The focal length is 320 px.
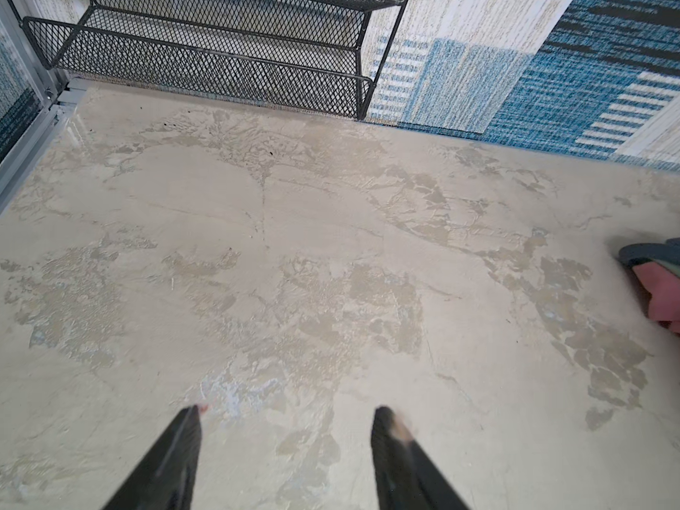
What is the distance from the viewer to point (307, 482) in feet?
0.788

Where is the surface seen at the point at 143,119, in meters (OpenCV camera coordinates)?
(-0.252, -0.162, 0.370)

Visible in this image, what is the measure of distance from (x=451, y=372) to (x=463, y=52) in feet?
1.190

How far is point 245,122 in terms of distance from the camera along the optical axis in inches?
16.21

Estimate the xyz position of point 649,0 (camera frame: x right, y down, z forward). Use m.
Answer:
(0.334, -0.262, 0.408)

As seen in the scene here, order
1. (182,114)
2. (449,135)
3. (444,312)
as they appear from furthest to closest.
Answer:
(449,135), (182,114), (444,312)

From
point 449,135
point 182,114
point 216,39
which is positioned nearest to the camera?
point 216,39

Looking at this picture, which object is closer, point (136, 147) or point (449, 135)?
point (136, 147)

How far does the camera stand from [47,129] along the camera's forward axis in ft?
1.121

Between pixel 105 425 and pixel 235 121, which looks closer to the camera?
pixel 105 425

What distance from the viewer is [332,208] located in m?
0.373

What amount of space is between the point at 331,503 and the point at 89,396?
19.5 cm

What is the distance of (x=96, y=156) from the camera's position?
1.071ft

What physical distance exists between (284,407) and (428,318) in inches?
6.27

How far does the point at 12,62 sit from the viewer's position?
33.8 cm

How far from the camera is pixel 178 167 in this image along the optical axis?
348 millimetres

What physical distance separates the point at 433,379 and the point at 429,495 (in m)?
0.251

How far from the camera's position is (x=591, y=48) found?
44.2 centimetres

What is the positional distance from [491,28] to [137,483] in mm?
511

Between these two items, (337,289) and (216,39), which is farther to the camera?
(216,39)

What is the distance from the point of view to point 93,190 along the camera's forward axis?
1.002ft

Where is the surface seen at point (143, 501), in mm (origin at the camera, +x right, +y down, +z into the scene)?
(-38, 45, 59)

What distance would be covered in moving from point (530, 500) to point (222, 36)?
0.517 m
